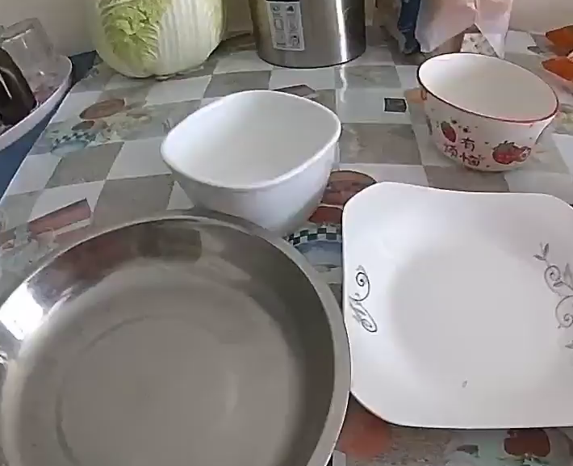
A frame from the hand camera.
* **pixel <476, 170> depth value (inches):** 14.9
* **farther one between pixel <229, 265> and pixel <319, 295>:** pixel <229, 265>
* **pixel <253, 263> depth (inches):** 11.9
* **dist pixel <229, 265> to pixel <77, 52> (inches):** 21.1
